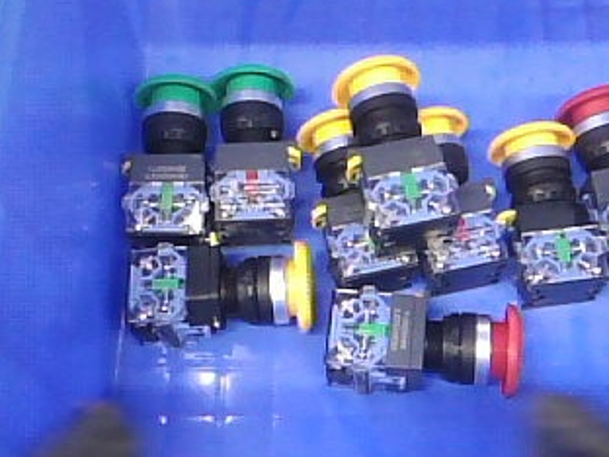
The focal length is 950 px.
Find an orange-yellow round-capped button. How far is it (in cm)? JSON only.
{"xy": [371, 71], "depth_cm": 40.1}
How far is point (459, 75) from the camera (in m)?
0.464
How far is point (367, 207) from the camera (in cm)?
38.2
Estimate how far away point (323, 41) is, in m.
0.475
